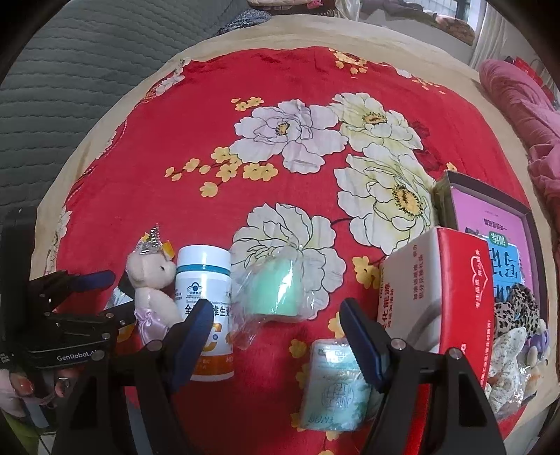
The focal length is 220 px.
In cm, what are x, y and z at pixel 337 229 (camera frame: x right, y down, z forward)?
(5.7, -1.4, 20.0)

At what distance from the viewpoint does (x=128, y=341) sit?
16.9cm

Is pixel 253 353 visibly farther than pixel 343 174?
No

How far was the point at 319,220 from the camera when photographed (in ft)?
0.674

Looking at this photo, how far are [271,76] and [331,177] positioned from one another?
0.296m

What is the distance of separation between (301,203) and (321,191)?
0.026 meters

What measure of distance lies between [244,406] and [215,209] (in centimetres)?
19.8

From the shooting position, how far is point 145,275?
0.445 feet

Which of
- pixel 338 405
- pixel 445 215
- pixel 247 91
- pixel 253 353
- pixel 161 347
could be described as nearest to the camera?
pixel 161 347

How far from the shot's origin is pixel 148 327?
0.415 ft

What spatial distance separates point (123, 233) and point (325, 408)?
0.284 m

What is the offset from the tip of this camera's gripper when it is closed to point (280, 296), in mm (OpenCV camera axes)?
(0, -1, 14)

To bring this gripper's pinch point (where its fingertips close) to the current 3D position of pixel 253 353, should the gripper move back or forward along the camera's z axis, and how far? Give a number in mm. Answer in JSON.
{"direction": "forward", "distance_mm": 35}

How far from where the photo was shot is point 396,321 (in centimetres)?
12.8

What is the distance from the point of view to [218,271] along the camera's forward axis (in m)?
0.165

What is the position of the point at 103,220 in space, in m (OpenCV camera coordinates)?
(-0.252, -0.035, 0.232)

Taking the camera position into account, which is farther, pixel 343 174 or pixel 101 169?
pixel 101 169

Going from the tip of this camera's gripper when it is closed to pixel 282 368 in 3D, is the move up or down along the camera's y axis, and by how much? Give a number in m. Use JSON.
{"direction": "down", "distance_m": 0.068}

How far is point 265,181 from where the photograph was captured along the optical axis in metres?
0.234

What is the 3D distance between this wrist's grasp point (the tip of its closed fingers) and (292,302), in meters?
0.017

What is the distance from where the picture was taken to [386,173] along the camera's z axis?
227 mm

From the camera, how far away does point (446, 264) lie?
0.099 metres

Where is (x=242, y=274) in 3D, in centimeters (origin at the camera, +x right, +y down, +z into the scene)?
(-3.2, 2.7, 19.1)

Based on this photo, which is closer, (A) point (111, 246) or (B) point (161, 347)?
(B) point (161, 347)

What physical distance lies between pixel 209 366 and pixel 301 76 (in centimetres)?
47.2

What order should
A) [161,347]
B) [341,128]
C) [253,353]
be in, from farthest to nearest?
[341,128] > [253,353] > [161,347]

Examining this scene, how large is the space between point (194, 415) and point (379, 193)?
0.966ft
